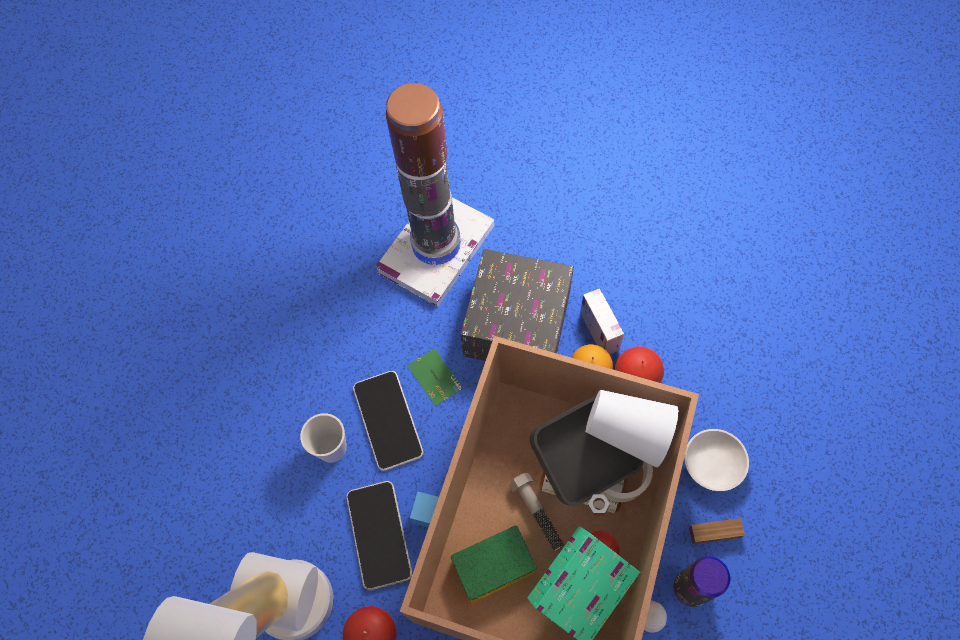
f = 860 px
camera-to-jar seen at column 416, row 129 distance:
1.13 m
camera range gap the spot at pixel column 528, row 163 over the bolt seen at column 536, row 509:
0.28 m
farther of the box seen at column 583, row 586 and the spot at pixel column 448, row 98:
the spot at pixel column 448, row 98
